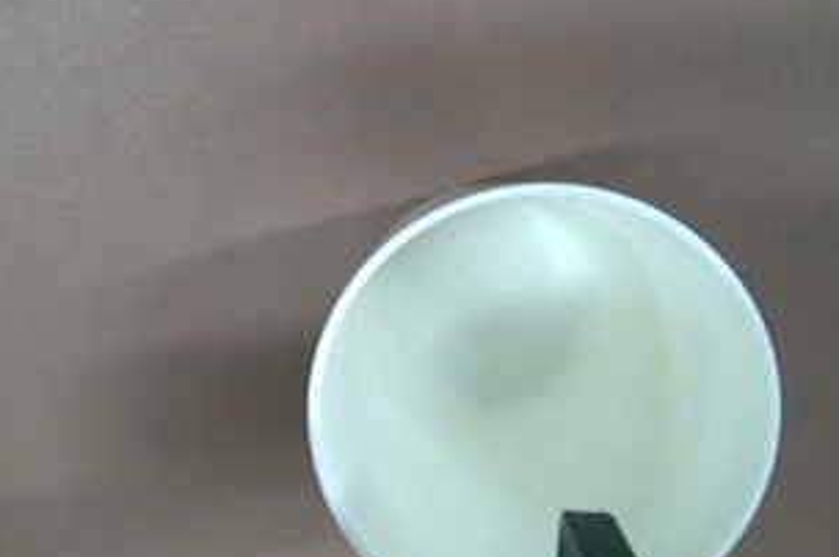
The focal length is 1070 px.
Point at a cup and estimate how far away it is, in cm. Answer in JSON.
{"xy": [542, 348], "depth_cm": 25.4}
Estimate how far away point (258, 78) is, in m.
0.25
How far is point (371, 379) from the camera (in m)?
0.24
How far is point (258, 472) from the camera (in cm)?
26.3
